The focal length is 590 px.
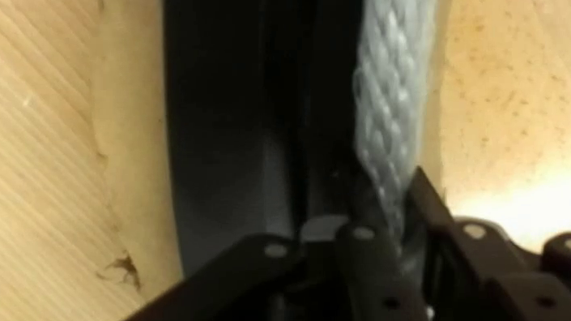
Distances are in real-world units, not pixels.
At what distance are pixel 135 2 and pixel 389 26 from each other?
82 mm

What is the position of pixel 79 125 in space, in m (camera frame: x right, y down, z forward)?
(-0.071, -0.012, 0.207)

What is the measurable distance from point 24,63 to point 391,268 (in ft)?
0.49

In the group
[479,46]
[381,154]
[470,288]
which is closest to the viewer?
[470,288]

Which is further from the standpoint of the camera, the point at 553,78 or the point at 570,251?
the point at 553,78

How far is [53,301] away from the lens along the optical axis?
231 millimetres

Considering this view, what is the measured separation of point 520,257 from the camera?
0.12 m

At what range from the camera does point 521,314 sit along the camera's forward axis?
92 millimetres

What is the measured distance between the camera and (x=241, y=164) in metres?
0.18

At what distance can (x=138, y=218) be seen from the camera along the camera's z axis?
0.21 meters

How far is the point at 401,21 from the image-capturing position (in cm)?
14.5

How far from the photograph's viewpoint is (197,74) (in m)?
0.17

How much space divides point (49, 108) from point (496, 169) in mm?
167

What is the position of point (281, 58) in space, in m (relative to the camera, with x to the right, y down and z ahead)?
(-0.001, -0.029, 0.170)

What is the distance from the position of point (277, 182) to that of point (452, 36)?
0.273 ft

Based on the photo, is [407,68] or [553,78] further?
[553,78]

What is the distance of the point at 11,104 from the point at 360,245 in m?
0.14

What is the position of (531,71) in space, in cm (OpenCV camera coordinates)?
(9.0, -3.2, 22.0)

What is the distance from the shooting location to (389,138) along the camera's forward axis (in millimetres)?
153

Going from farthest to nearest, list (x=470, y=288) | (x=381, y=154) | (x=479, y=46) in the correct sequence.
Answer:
(x=479, y=46) > (x=381, y=154) > (x=470, y=288)

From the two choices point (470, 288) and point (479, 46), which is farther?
point (479, 46)

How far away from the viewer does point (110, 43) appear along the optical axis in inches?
7.52

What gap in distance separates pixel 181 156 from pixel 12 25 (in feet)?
0.24
